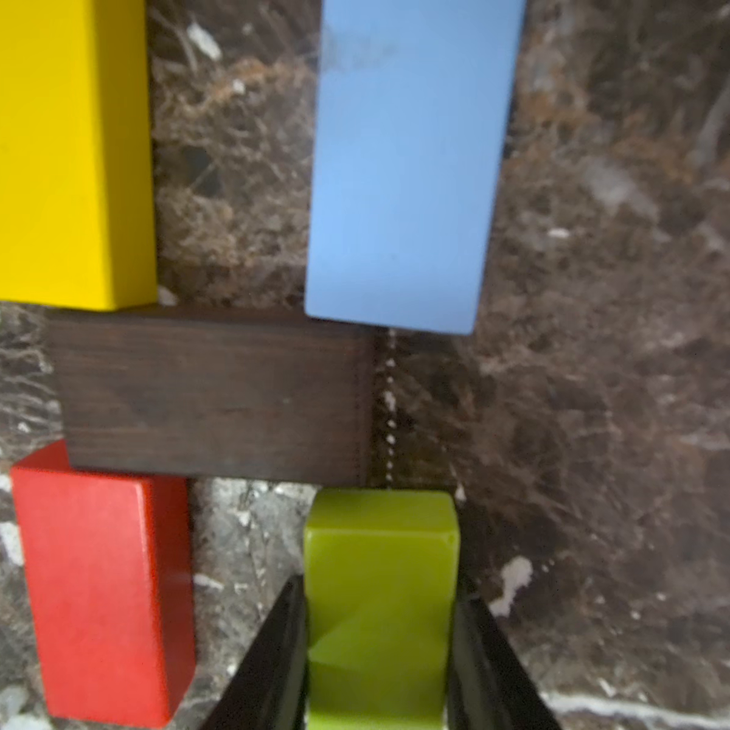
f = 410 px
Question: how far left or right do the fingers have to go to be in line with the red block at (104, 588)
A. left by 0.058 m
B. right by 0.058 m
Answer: A. left by 0.058 m

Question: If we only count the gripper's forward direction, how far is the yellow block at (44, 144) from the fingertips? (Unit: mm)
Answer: 12 mm.

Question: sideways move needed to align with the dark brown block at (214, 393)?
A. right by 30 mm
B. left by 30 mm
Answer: B. left by 30 mm

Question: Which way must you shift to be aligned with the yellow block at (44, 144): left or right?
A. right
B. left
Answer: B. left

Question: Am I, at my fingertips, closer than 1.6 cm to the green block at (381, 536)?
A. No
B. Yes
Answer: A. No

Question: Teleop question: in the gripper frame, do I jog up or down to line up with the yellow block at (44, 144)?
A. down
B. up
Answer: B. up

